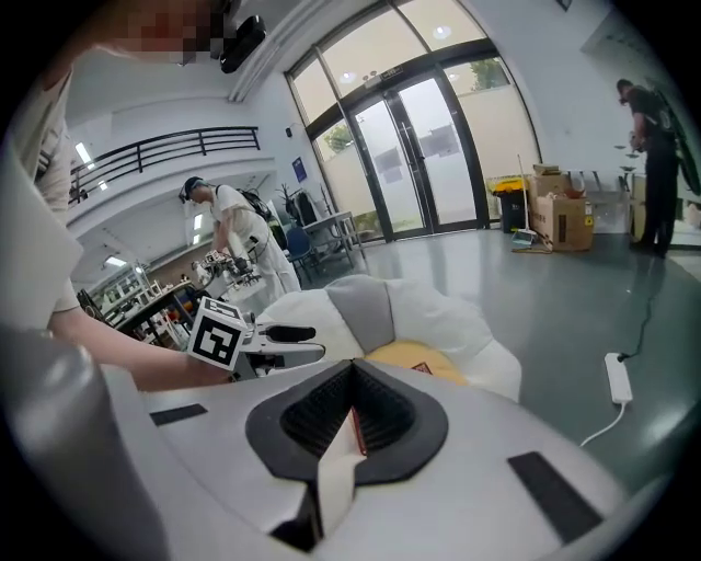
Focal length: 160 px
Let me know the depth of the seat at (438,319). (Unit: m)
Somewhere near 0.52 meters.
how far away is the seat at (438,319) from point (364,300)
(Unit: m)
Approximately 0.28 meters.
Where along the depth axis is point (469,310), counting from the camera? (Unit: m)
Roughly 0.50 meters.
Point (348,159) is how far from point (409,180)? (Unit: m)
Looks like 1.22 meters.
